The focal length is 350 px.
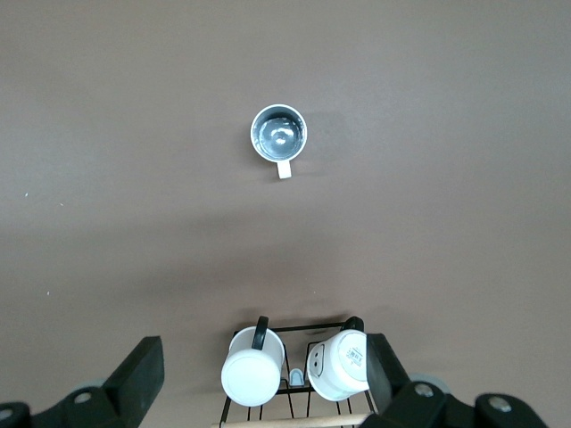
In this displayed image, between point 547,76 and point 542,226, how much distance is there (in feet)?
0.842

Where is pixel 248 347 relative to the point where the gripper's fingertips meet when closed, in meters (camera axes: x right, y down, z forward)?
(-0.049, 0.140, 0.358)

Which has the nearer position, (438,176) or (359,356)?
(359,356)

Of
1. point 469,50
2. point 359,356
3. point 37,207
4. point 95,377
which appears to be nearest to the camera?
point 359,356

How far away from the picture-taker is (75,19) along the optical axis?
56.6 centimetres

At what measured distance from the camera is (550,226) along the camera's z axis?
0.613 m

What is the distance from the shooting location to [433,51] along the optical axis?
0.570m

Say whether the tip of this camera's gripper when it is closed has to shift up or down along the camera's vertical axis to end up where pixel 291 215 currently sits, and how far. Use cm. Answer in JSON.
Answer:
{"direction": "up", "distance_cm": 6.0}

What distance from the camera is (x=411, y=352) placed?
0.654 m

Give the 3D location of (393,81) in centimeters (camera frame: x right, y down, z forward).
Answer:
(17.8, -22.5, 57.8)

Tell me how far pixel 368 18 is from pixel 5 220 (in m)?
0.727

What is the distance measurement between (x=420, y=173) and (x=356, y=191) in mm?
116

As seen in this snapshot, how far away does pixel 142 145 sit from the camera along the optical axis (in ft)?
1.962

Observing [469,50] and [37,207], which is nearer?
[469,50]

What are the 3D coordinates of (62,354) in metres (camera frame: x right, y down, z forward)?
(-0.434, 0.269, 0.660)

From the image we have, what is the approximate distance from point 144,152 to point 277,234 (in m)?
0.273

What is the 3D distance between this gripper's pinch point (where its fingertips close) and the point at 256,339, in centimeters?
38.0

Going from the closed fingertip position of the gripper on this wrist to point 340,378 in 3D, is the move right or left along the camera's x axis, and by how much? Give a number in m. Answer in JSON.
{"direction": "right", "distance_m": 0.085}

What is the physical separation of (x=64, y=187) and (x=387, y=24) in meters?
0.623

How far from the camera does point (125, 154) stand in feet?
1.971

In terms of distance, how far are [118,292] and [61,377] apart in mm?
216

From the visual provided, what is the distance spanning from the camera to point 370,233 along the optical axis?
0.619m

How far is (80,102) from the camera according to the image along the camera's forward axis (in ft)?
1.927

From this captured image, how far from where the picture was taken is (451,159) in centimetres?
59.7

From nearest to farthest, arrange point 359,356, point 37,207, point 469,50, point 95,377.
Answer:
1. point 359,356
2. point 469,50
3. point 37,207
4. point 95,377

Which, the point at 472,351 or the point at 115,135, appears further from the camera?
the point at 472,351

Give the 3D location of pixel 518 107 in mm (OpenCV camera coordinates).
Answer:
(393, -184, 582)
